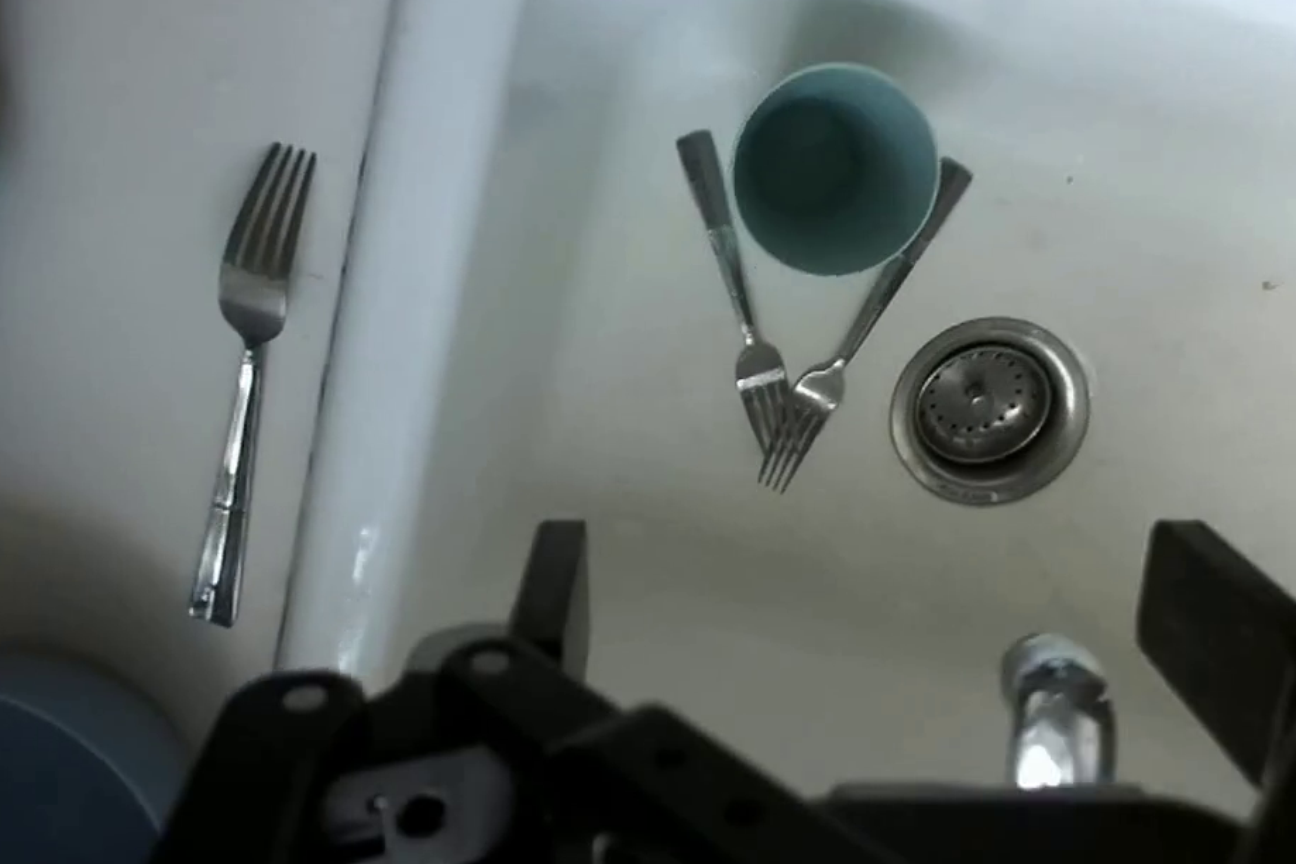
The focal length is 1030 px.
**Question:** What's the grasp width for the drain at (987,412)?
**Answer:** ~11.6 centimetres

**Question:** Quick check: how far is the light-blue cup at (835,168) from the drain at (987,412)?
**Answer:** ~18.1 centimetres

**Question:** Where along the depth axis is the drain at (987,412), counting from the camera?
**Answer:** ~61.6 centimetres

